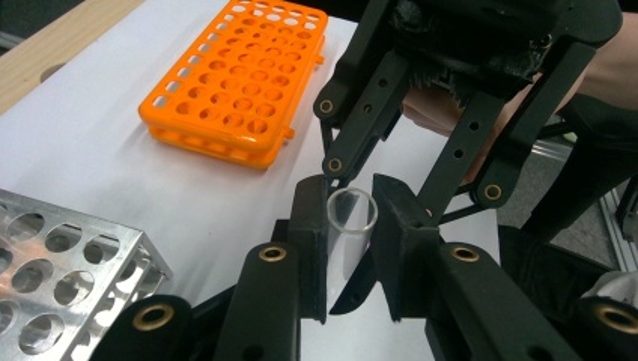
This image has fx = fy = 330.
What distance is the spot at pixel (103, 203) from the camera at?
Looking through the camera, the spot at pixel (103, 203) is about 280 millimetres away.
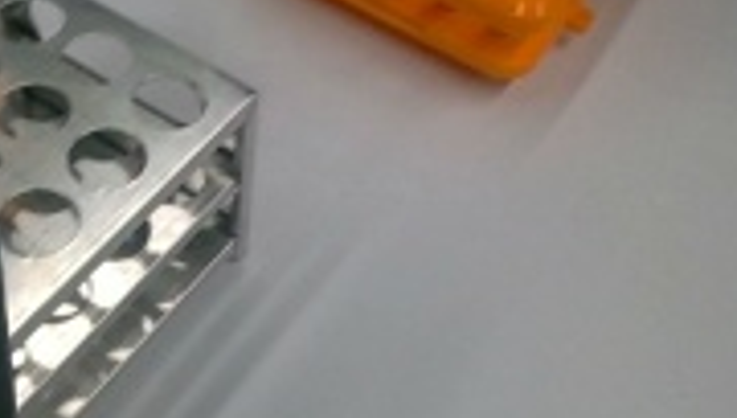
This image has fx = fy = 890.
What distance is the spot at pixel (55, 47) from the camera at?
Looking through the camera, the spot at pixel (55, 47) is about 225 millimetres away.
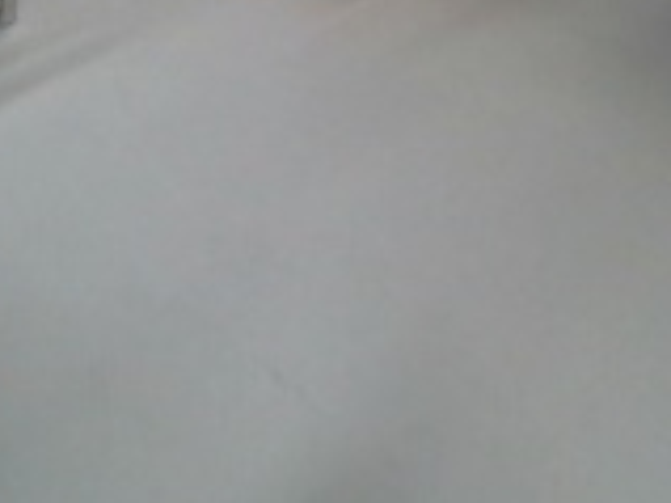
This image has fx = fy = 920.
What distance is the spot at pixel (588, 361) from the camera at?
Looking through the camera, the spot at pixel (588, 361) is about 246 millimetres away.
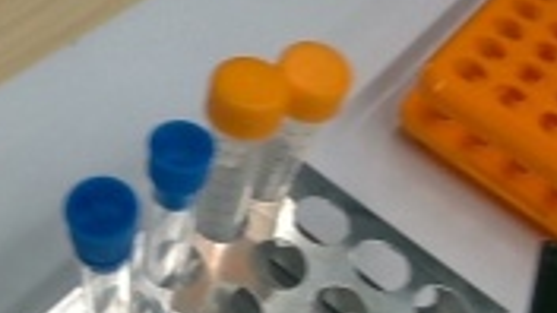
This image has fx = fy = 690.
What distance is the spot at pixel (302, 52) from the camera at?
Looking through the camera, the spot at pixel (302, 52) is about 193 millimetres away.
